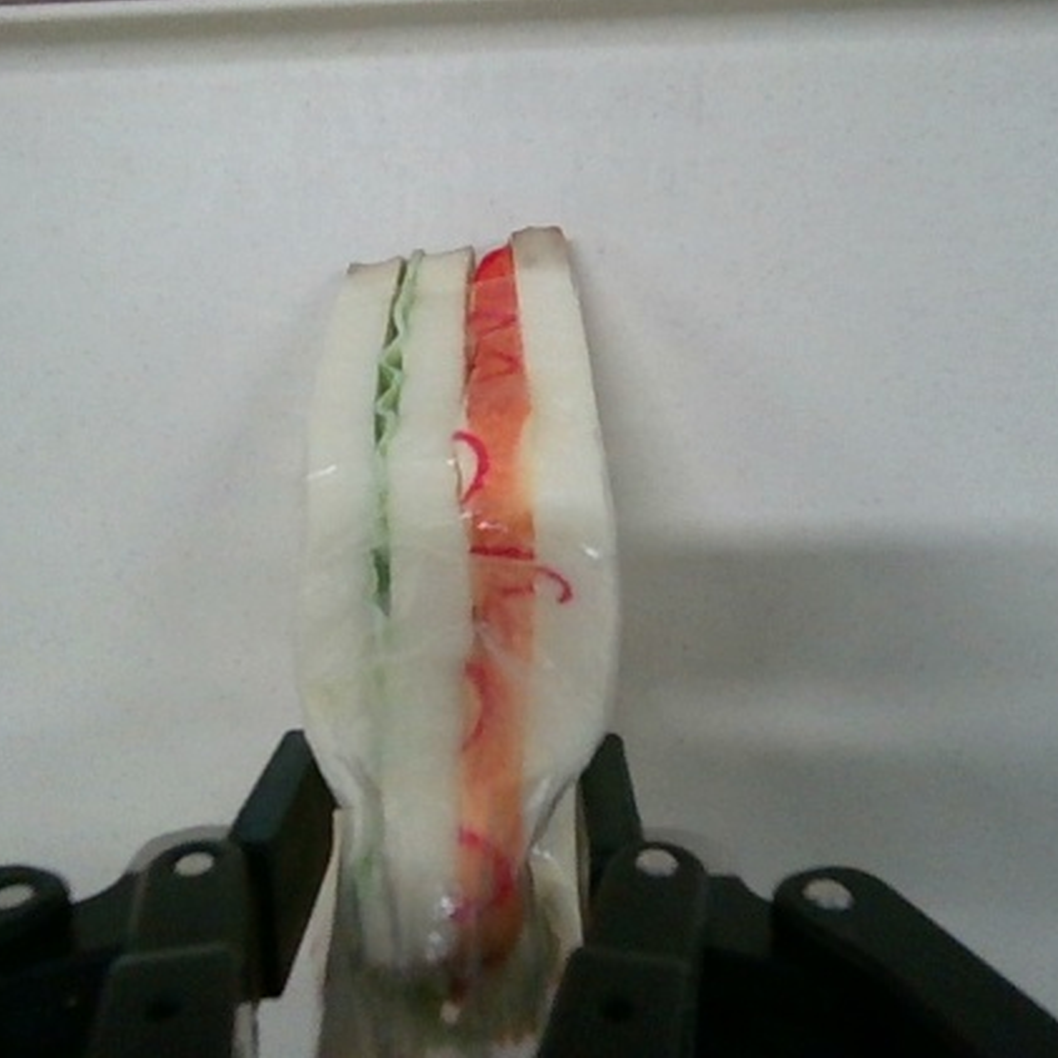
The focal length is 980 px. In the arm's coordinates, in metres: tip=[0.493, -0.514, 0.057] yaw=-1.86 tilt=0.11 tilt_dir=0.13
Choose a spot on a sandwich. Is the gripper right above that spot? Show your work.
Sandwich: pixel (461, 606)
Spot straight below the gripper: (457, 780)
Error right in the picture ~ 0.004 m
Error up in the picture ~ 0.033 m
Picture right, in the arm's axes = (cos(yaw), sin(yaw)) = (cos(-1.86), sin(-1.86)) = (-0.285, -0.958)
Picture up, in the arm's axes = (-sin(yaw), cos(yaw)) = (0.958, -0.285)
Move = error right * picture right + error up * picture up = 0.004 * (-0.285, -0.958) + 0.033 * (0.958, -0.285) = (0.030, -0.013) m
New position = tip + move = (0.493, -0.514) + (0.030, -0.013) = (0.523, -0.527) m
Length of the move = sqrt(0.030**2 + (-0.013)**2) = 0.033 m
Lined up (within 0.02 m)? 0.033 >= 0.02, so no
